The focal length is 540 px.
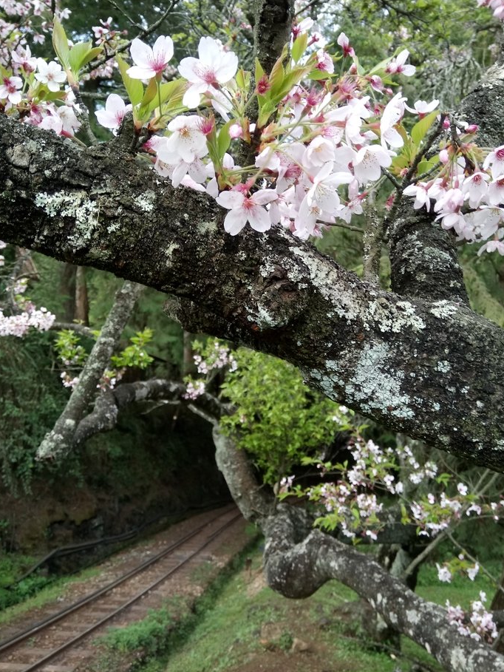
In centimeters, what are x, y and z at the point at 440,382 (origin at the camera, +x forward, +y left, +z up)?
(103, -36, -9)

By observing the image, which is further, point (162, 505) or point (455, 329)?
point (162, 505)

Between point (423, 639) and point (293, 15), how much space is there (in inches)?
122

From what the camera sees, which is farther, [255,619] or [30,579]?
[30,579]

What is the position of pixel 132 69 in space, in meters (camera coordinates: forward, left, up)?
(0.92, 0.20, 0.45)

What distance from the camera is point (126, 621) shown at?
7.63 metres

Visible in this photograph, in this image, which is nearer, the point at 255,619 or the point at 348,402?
the point at 348,402

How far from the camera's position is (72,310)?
11.9 m

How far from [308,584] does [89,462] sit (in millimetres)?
8815

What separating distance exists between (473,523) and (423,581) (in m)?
3.94

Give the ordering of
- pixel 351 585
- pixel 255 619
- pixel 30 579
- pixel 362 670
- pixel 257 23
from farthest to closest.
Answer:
pixel 30 579
pixel 255 619
pixel 362 670
pixel 351 585
pixel 257 23

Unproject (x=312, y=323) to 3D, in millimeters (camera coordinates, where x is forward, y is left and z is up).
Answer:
(1052, -116, 24)

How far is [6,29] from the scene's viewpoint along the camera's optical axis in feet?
14.7

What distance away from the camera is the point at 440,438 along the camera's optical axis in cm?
103

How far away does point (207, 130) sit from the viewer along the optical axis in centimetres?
91

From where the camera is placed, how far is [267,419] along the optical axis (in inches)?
264

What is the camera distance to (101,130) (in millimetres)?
9287

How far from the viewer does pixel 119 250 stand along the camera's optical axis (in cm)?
99

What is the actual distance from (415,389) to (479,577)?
11.9m

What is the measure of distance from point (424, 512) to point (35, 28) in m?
6.19

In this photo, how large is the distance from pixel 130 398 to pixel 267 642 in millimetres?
3433

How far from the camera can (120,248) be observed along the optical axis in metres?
0.99

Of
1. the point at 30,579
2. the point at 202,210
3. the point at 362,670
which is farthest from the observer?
the point at 30,579
